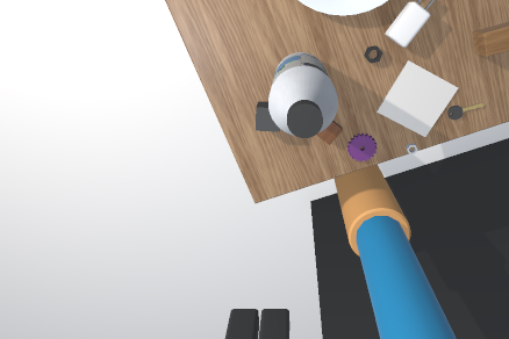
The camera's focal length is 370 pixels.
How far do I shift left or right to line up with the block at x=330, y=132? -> 6.0 cm right
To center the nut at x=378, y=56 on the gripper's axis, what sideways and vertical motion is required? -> 11.7 cm right / 3.6 cm up
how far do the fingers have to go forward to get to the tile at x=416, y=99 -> 39.5 cm
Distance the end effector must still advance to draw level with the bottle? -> 23.6 cm
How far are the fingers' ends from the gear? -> 41.2 cm
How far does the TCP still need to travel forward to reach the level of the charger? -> 37.1 cm
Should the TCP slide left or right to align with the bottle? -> Right
